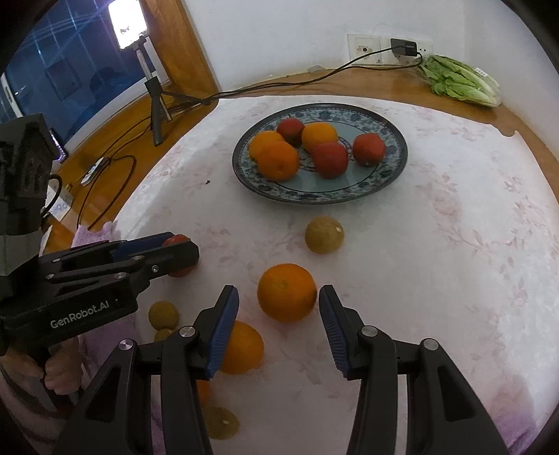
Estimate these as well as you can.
How wide must the gripper open to fit around the yellowish fruit near (323, 232), in m?
My estimate is 0.026 m.
How far from the camera would you say the yellowish fruit near (323, 232) is, in m?
The camera is 0.136 m from the yellowish fruit near (323, 232).
Nearer to camera: the orange near (286, 286), or the blue-patterned ceramic plate?
The orange.
